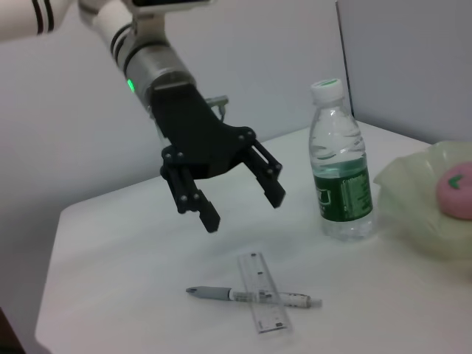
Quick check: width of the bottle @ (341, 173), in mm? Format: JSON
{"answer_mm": 60}
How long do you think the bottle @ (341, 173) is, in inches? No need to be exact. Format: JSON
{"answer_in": 7}
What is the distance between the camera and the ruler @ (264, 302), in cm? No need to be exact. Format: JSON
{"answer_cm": 44}
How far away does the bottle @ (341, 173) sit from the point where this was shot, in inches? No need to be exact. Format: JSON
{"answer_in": 19}
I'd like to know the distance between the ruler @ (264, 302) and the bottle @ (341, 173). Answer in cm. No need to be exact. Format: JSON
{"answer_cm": 16}
